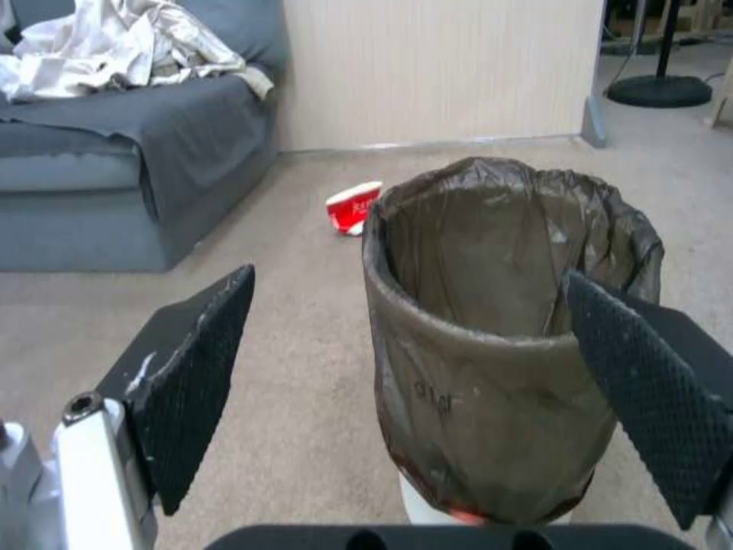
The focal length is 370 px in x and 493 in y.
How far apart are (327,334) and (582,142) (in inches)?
45.84

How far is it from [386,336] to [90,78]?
110.1 cm

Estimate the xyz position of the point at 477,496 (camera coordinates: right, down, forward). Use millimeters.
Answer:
(89, 133, 303)

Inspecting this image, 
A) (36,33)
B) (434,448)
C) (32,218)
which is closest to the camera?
(434,448)

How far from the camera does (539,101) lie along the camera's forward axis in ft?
4.480

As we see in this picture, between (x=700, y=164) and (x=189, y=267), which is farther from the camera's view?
(x=700, y=164)

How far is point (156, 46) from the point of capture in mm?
1069

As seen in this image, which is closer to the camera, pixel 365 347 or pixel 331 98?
pixel 365 347

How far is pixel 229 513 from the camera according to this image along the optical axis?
460mm

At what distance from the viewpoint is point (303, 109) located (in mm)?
1451

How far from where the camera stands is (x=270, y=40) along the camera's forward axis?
1.283 meters

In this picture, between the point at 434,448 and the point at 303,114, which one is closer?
the point at 434,448

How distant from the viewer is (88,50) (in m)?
1.021

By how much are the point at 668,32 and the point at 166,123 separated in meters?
2.009

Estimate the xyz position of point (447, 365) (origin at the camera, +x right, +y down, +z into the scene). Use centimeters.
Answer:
(5.7, 4.6, 26.6)

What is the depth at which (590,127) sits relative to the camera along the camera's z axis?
52.09 inches

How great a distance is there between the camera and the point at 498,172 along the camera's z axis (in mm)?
429

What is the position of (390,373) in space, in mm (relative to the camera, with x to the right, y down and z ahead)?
(20, 62, 327)

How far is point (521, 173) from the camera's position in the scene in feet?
1.380

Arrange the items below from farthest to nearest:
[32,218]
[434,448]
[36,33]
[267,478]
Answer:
[36,33] → [32,218] → [267,478] → [434,448]

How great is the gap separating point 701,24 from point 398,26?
3244 mm

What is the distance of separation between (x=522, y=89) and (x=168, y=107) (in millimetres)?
1158

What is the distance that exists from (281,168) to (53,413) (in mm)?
957
